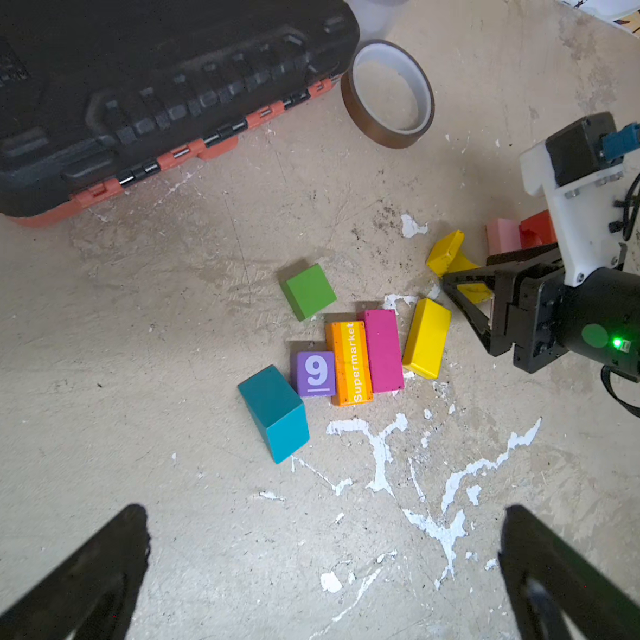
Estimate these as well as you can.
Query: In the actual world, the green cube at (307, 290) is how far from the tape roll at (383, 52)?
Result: 23.6 cm
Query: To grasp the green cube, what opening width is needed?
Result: 3.3 cm
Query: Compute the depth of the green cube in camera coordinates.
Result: 26.9 cm
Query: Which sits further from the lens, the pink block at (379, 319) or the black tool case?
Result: the pink block
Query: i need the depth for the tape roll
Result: 34.3 cm
